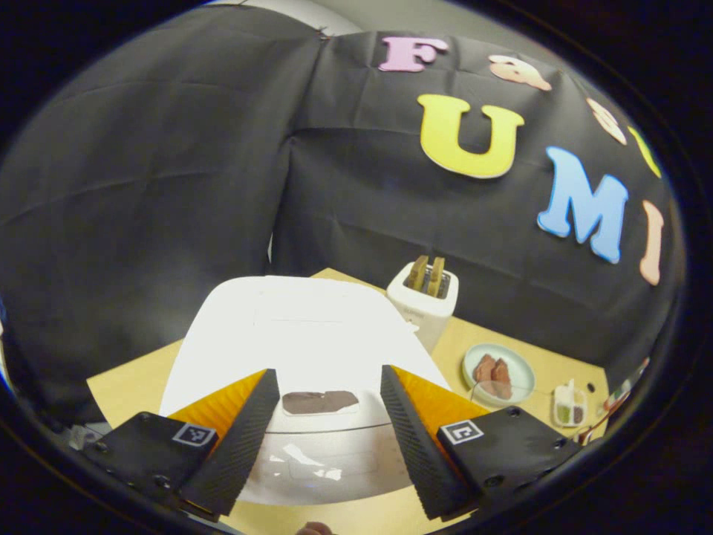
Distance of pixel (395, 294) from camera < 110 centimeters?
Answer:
yes
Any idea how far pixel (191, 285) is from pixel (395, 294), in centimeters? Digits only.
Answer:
71.8
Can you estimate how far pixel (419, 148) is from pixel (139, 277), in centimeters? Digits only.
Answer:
102.2
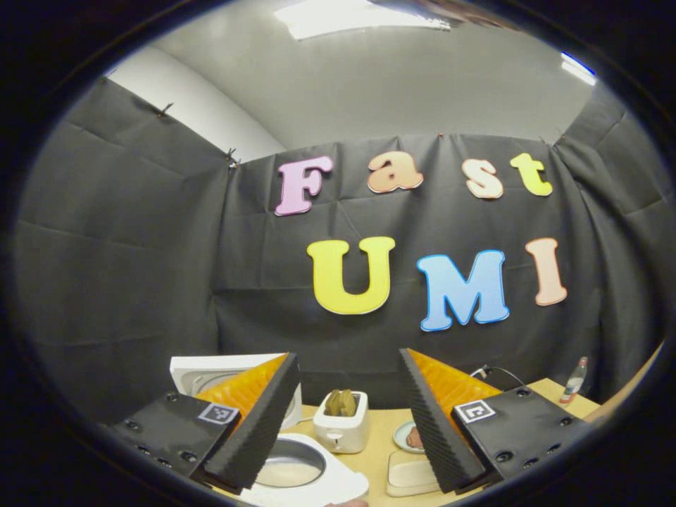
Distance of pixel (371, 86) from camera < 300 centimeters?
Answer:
yes
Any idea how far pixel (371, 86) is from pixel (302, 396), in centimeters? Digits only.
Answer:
292.4
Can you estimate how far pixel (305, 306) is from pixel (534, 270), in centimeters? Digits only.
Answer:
93.6
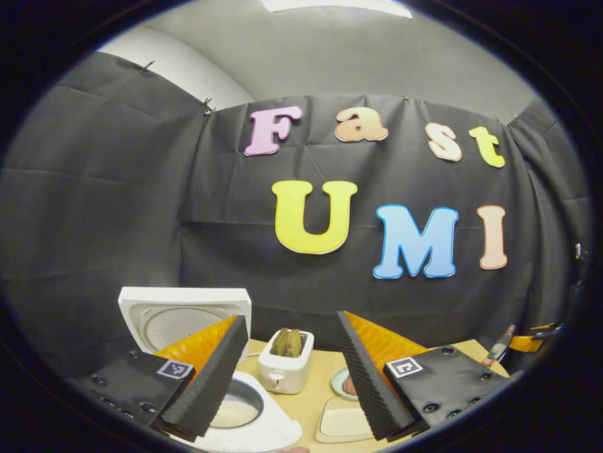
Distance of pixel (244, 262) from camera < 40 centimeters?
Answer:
no
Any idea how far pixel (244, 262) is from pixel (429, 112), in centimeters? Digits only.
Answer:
123.1
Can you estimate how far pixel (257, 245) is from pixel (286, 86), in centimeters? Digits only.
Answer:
267.2
